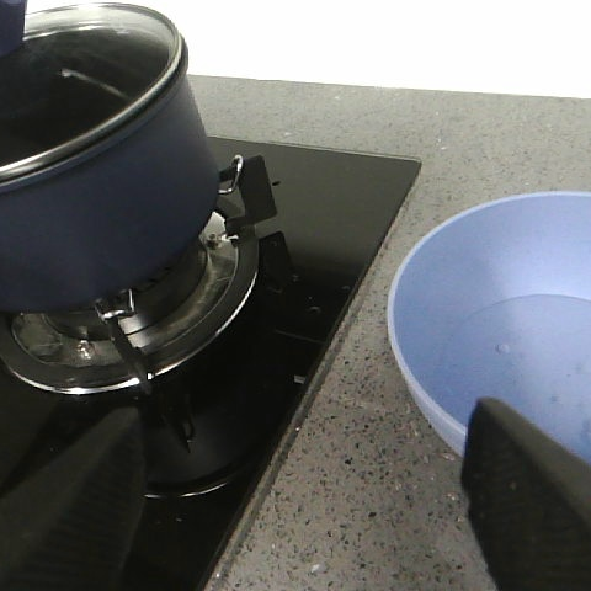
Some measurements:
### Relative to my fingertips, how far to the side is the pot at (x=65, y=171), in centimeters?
Maybe 10.1 cm left.

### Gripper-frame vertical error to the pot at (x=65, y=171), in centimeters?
You'd move 2.5 cm up.

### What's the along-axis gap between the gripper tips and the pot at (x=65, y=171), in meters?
Roughly 0.157 m ahead of the tips.

